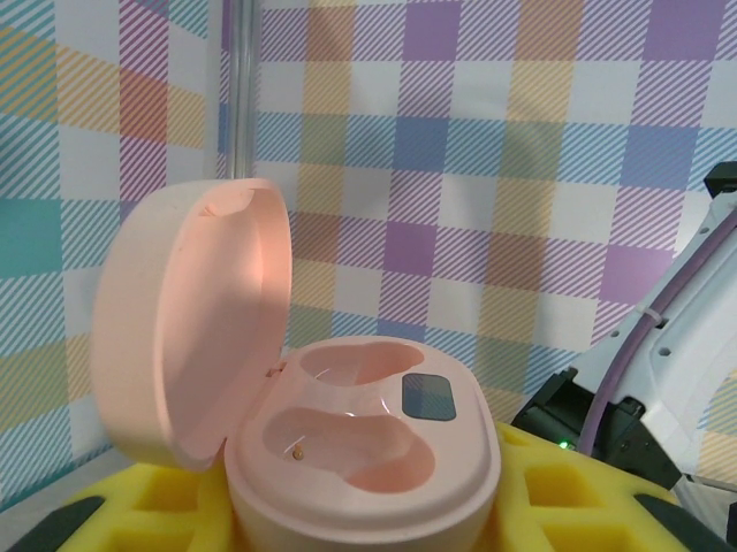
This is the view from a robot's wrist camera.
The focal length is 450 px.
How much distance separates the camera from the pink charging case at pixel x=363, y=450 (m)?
~0.07 m.
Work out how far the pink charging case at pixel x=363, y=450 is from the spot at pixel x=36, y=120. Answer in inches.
~24 in.
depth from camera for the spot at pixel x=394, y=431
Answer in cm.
~7 cm.
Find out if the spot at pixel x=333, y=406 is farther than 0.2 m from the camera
No.
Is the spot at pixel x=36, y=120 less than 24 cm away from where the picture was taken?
No.
